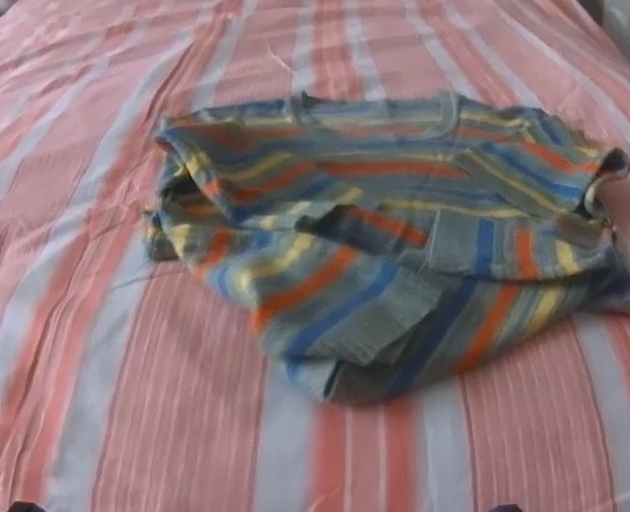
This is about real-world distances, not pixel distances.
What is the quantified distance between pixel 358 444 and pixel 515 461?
84 mm

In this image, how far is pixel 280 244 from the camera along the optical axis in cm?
31.9

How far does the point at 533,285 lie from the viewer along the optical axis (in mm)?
304

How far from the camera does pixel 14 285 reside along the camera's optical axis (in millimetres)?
335

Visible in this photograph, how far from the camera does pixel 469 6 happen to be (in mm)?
933

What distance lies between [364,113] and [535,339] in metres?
0.317

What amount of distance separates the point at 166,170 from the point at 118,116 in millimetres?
164

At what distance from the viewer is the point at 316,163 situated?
436mm

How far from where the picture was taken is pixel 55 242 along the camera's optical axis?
37.1 cm

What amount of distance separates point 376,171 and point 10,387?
1.061ft

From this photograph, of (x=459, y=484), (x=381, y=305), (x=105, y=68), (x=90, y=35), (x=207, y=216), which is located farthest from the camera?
(x=90, y=35)

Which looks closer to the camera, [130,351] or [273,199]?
[130,351]

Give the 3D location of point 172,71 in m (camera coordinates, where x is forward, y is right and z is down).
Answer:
(0.626, -0.178, -0.249)

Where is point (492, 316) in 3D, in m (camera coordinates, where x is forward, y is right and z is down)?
(0.292, 0.106, 0.033)

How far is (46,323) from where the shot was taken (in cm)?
30.5

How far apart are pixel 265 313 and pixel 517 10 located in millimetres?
1021

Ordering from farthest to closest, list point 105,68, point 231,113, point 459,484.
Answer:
point 105,68
point 231,113
point 459,484

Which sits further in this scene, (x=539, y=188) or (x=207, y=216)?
(x=539, y=188)

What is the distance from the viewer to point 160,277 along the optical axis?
33.2 cm

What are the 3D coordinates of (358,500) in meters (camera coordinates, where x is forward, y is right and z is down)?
(0.223, 0.023, 0.115)

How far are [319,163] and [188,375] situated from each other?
0.230 meters

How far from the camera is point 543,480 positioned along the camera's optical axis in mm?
226
